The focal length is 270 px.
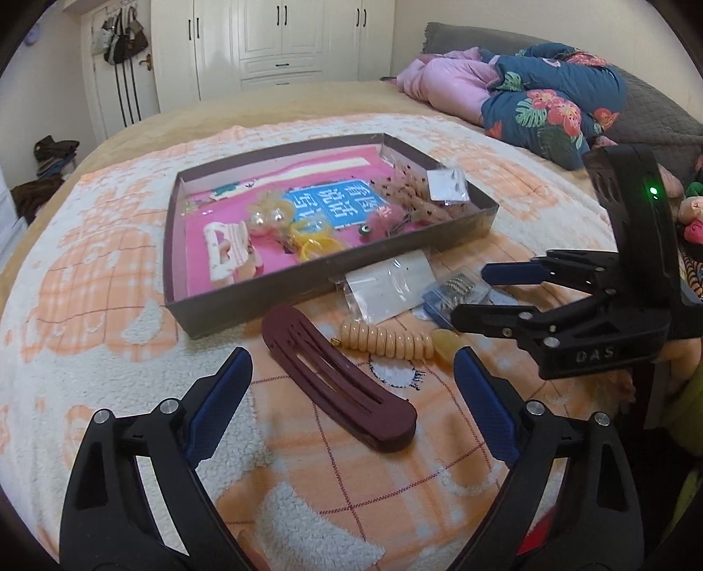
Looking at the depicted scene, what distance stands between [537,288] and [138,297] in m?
0.356

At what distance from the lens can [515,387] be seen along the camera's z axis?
0.465ft

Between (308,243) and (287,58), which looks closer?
(308,243)

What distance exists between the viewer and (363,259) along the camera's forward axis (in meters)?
0.190

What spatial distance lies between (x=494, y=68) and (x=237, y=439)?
3.339 feet

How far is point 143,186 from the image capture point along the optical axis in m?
0.324

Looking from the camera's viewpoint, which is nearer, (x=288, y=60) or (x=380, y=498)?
(x=380, y=498)

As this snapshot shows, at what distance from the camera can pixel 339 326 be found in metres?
0.179

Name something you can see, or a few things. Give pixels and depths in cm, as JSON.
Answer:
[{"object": "blanket-covered bed", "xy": [131, 359], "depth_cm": 14.1}, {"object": "maroon clip", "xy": [338, 377], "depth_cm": 14.5}]

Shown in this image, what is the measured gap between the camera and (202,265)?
0.211 meters

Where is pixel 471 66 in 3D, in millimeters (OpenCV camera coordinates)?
(425, -750, 661)

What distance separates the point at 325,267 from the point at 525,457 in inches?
6.06

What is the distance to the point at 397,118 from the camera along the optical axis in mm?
606

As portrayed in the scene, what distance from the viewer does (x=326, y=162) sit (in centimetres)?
35.4

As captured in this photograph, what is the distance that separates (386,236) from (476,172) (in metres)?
0.269

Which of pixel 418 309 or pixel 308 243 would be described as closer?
pixel 418 309

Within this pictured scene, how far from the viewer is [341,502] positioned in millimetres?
99

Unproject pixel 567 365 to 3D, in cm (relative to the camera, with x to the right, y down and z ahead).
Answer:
(9.6, 3.8, 8.7)
